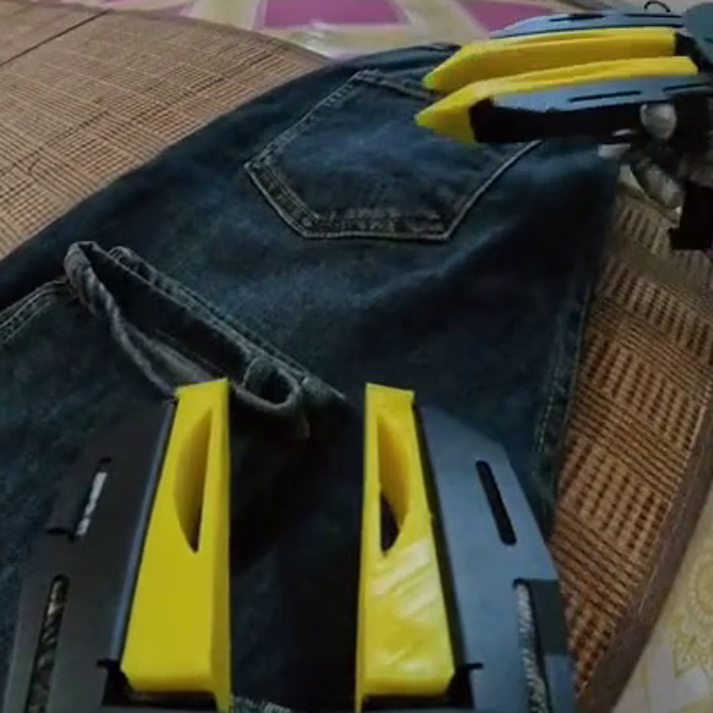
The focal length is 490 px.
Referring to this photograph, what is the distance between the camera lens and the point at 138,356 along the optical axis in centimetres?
18.5

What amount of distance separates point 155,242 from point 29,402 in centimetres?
10.1

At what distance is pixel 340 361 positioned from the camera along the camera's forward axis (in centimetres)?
19.6

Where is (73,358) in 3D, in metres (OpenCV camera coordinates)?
(-0.120, 0.000, 0.188)

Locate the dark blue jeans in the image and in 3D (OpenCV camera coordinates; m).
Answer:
[187,314], at (-0.070, -0.018, 0.197)

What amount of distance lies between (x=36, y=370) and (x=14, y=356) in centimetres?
1.5

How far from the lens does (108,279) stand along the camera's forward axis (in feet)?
0.678

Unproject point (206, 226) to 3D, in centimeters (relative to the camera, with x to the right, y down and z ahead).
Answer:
(-7.6, -6.8, 24.2)

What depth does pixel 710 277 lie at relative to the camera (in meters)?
0.278

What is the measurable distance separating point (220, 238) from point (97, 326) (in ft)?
0.250

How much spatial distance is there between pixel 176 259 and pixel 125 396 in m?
0.078

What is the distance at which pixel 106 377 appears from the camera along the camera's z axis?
185 millimetres

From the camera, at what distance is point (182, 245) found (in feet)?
0.761

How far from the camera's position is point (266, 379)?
0.182 m

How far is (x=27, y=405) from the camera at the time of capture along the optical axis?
172 mm
